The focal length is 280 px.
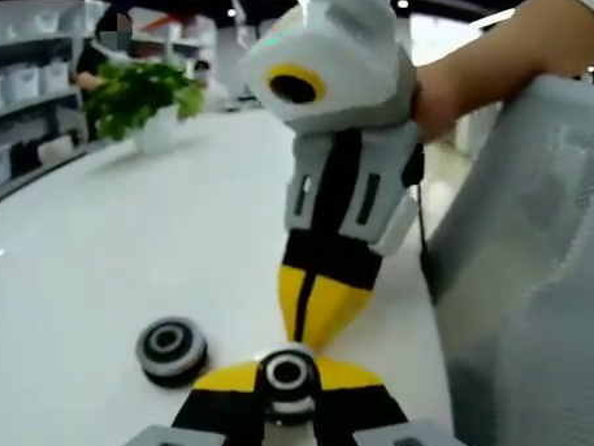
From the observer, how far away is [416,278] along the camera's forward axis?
0.202m

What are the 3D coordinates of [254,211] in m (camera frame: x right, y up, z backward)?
(-0.050, 0.014, -0.317)

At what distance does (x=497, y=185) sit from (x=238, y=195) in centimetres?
30.3

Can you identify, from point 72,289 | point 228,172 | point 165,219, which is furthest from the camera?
point 228,172

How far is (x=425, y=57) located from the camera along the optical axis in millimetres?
3976

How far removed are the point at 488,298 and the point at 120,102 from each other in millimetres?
805

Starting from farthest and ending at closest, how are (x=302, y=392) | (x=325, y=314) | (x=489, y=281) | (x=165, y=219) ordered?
(x=165, y=219) → (x=489, y=281) → (x=325, y=314) → (x=302, y=392)

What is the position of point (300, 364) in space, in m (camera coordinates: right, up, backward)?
(0.003, -0.067, -0.120)

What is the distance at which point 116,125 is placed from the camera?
1.978ft

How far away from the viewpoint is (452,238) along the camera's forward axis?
0.207 metres

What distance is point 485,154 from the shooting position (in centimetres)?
18.5

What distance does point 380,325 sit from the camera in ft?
0.537

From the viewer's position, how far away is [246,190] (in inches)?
14.90

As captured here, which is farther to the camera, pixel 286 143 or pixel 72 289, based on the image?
pixel 286 143

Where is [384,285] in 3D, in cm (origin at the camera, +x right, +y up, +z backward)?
(6.6, -4.6, -19.7)

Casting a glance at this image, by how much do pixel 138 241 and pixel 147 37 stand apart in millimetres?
3276

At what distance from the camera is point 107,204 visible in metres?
0.374

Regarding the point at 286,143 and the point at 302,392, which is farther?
the point at 286,143

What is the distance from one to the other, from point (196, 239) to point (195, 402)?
215mm

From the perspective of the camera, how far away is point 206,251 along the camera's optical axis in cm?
24.5

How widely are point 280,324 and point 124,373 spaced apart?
0.351 feet

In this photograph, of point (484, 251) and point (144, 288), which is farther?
point (144, 288)

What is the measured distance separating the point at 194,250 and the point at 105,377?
14.7 cm
